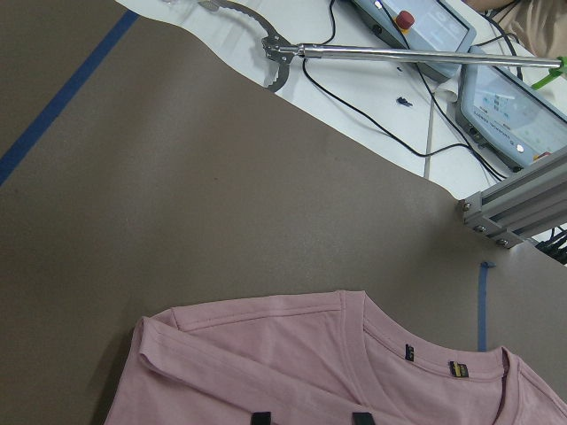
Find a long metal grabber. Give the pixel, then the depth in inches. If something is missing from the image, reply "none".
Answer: (354, 50), 23.6 inches
